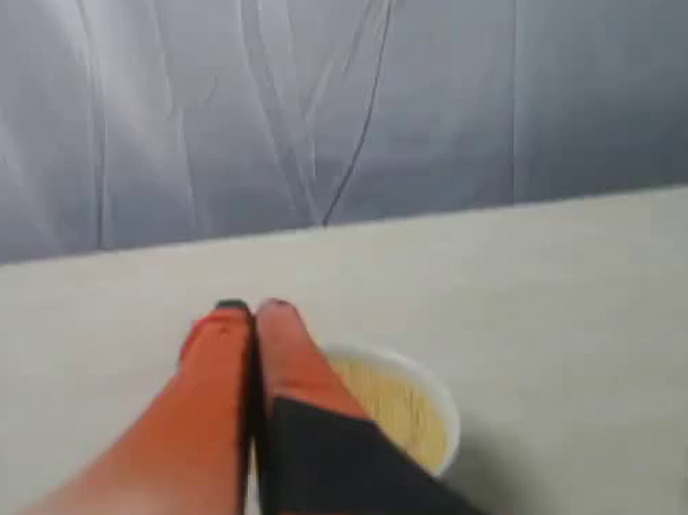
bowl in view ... 1.
